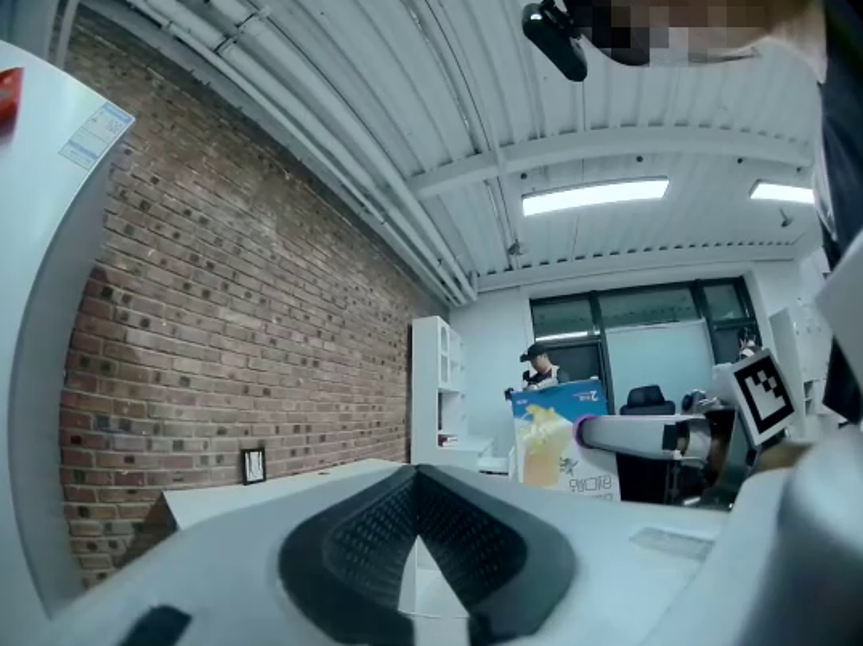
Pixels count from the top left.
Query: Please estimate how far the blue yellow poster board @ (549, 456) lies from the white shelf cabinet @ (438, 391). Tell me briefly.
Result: Around 1988 millimeters, point to point.
